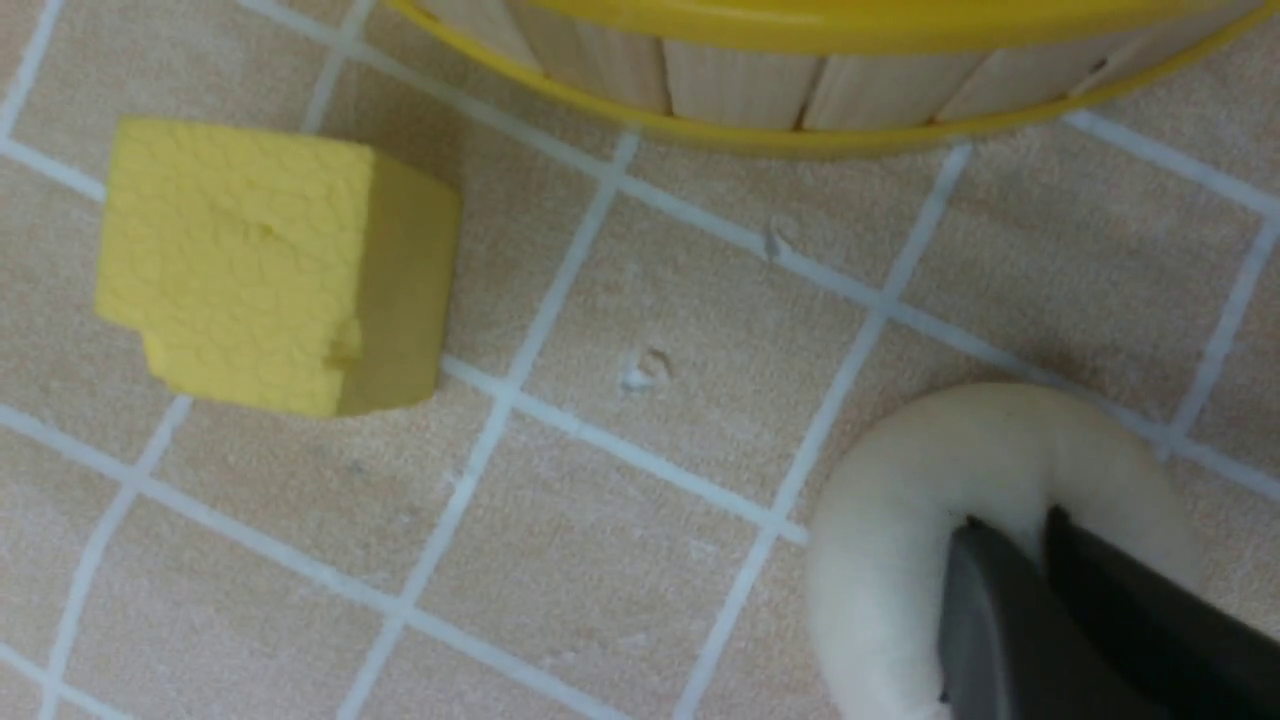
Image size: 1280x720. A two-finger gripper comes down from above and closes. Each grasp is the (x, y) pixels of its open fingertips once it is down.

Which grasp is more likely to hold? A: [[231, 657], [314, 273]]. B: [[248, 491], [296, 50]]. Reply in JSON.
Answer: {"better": "B", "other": "finger_hits_object"}

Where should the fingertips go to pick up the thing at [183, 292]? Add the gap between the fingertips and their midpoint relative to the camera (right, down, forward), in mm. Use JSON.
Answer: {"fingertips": [[304, 469], [354, 90]], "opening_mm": 59, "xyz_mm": [-51, -15, 141]}

